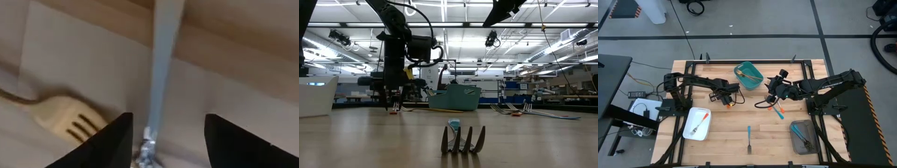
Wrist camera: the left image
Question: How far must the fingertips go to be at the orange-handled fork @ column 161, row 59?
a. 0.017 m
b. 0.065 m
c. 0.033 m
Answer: c

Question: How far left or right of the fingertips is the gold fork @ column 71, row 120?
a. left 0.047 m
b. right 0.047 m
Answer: a

